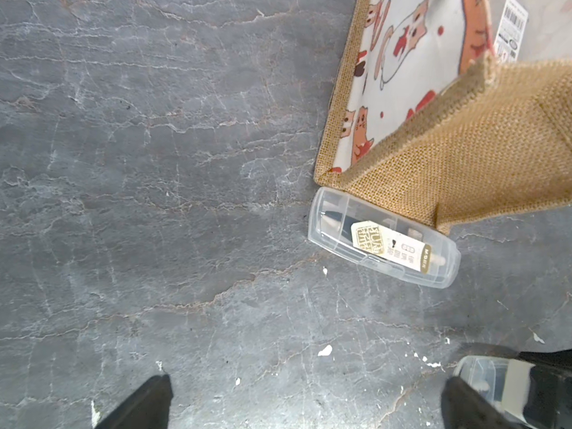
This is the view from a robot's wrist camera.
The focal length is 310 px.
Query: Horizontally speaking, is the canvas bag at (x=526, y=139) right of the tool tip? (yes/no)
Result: yes
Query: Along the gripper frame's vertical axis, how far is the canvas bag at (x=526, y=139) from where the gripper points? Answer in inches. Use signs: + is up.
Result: 1.6
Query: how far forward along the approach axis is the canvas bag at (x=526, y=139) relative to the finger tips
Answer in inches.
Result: 4.5
